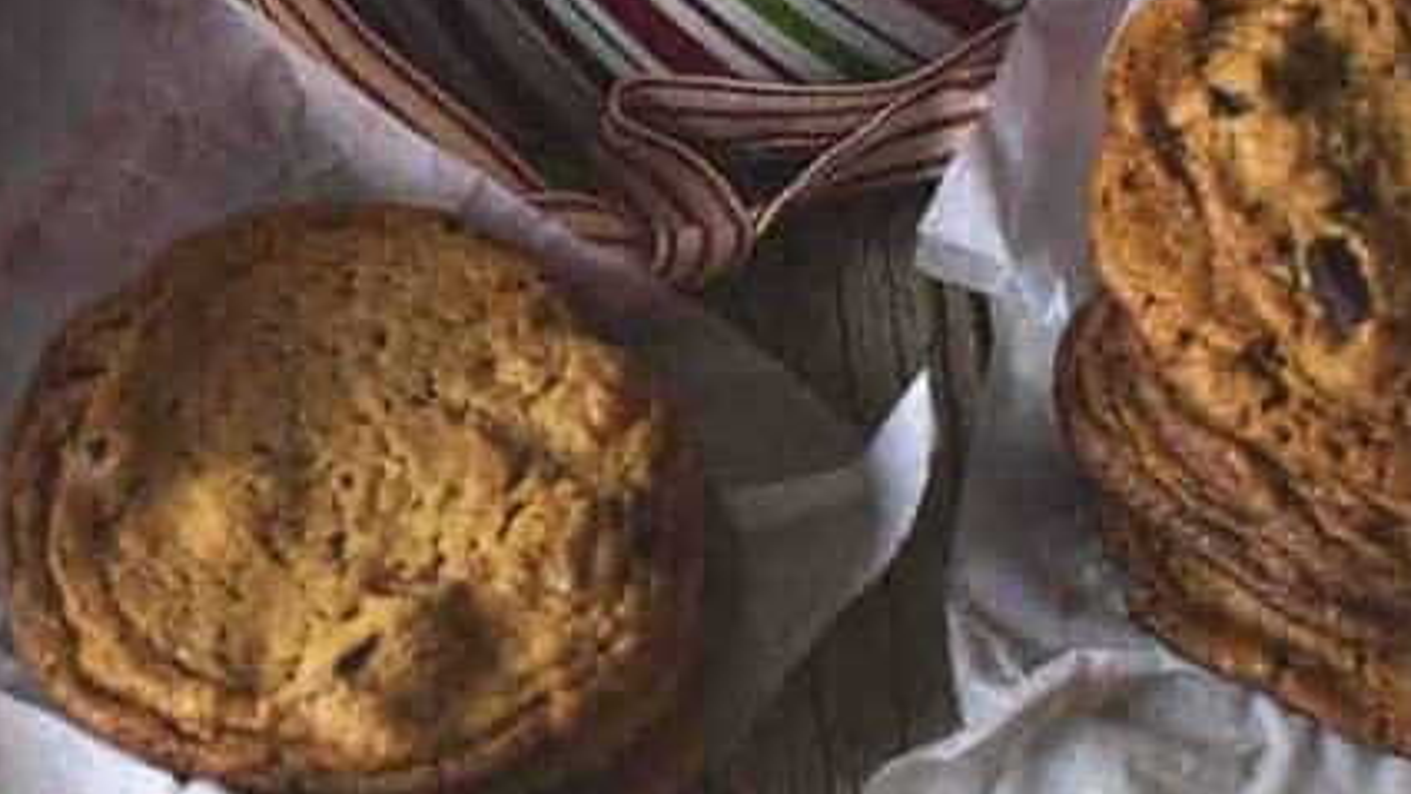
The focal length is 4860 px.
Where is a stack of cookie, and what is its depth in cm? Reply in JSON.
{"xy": [1329, 327], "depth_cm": 56.0}
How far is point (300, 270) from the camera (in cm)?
61.4
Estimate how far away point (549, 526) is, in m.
0.581
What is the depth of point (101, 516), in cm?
59.2
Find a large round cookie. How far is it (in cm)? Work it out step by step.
Pixel: (343, 513)
Opposite edges: (4, 486), (702, 526)
Size in the image = sqrt((702 - 4)^2 + (526 - 486)^2) = 699 px
Actual size: about 8.5 cm
Depth = focal length * actual size / size in the image = 4860 * 8.5 / 699 = 59.1 cm
